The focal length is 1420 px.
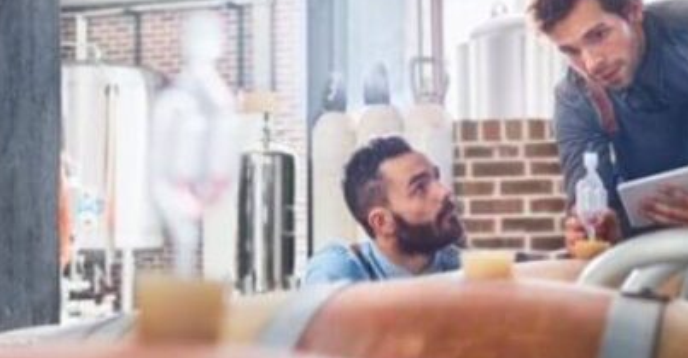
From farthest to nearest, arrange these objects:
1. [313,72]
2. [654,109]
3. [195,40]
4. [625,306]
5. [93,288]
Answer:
1. [195,40]
2. [93,288]
3. [313,72]
4. [654,109]
5. [625,306]

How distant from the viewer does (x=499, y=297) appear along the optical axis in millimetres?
1445

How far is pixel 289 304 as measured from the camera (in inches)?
60.8

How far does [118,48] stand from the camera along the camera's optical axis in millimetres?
13067

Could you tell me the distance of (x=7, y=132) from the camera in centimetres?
376

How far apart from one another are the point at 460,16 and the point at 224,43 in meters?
2.80

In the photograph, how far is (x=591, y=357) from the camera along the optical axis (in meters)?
1.33

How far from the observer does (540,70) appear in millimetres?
9356

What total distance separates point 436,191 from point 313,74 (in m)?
2.04

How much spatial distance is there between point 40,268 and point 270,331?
8.12 feet

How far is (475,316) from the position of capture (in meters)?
1.42

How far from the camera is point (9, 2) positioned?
377 cm

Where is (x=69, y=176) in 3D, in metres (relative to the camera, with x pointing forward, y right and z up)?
(10.50, -2.04, 0.02)

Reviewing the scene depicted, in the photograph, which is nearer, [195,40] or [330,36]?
[330,36]

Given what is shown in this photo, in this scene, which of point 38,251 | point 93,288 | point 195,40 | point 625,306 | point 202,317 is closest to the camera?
point 202,317

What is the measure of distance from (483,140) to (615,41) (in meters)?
3.12

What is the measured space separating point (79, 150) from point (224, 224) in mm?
1313

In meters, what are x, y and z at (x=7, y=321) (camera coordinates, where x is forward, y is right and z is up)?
(3.74, -0.89, -0.38)

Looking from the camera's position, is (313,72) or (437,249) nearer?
(437,249)

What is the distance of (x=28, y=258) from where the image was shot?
150 inches

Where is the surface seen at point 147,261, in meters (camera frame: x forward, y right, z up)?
(12.65, -1.75, -0.74)

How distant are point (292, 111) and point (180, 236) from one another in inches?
57.5

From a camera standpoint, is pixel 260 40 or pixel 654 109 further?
pixel 260 40
